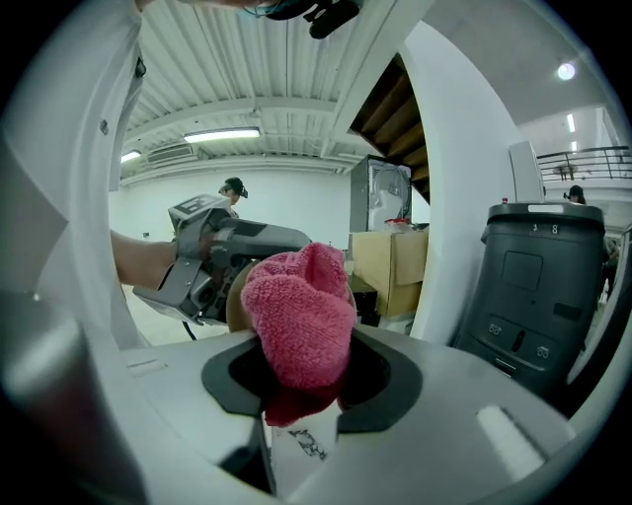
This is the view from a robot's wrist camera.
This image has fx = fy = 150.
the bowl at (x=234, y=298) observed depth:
0.11 metres.
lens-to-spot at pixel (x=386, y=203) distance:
1.43 metres.
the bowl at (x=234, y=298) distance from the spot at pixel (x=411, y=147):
2.49 metres.
